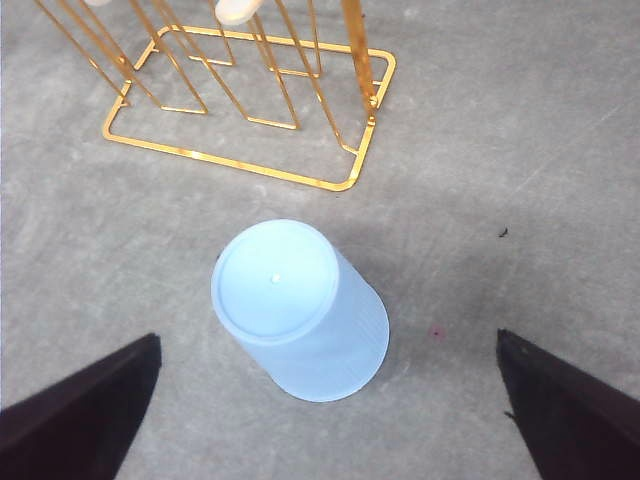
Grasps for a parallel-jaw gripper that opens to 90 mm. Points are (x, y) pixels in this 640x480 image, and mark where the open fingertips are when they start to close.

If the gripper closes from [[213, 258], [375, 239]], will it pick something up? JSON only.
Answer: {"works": true}

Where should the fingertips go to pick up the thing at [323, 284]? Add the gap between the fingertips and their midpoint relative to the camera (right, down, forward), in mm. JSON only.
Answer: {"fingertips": [[240, 369], [363, 252]], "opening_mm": 79, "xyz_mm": [-12, 33, 212]}

